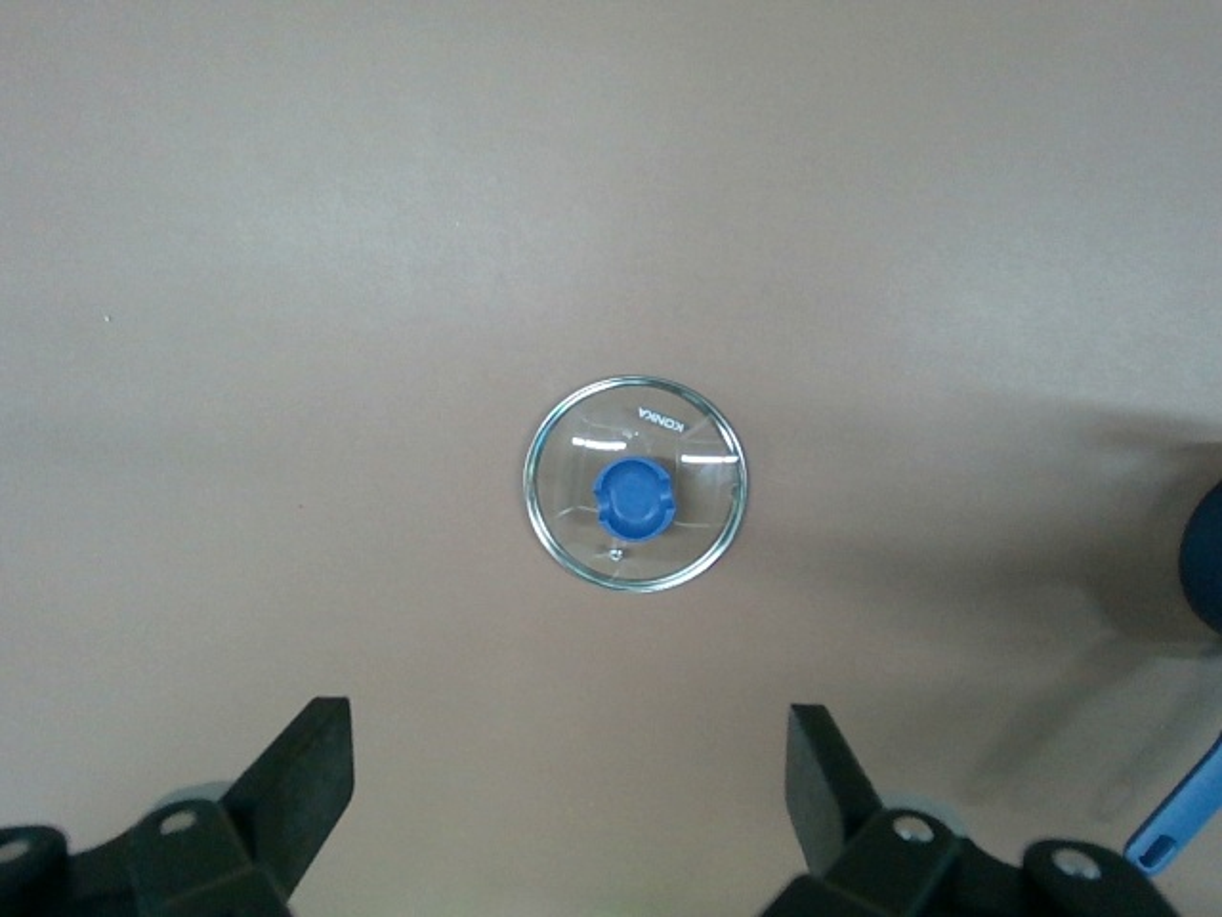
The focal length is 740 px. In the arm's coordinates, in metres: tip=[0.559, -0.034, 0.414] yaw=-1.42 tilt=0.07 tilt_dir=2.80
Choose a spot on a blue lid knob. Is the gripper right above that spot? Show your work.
Blue lid knob: at (634, 491)
Spot straight below the gripper: (620, 475)
Offset right in the picture: about 0.010 m
Offset up in the picture: about -0.012 m
Picture right, in the arm's axes = (cos(yaw), sin(yaw)) = (cos(-1.42), sin(-1.42)) = (0.150, -0.989)
Picture up, in the arm's axes = (-sin(yaw), cos(yaw)) = (0.989, 0.150)
Move = offset right * picture right + offset up * picture up = 0.010 * (0.150, -0.989) + (-0.012) * (0.989, 0.150) = (-0.010, -0.012) m
New position = tip + move = (0.559, -0.034) + (-0.010, -0.012) = (0.549, -0.046) m
Length of the move = sqrt((-0.010)^2 + (-0.012)^2) = 0.016 m
Lined up (within 0.02 m)? 0.016 < 0.02, so yes
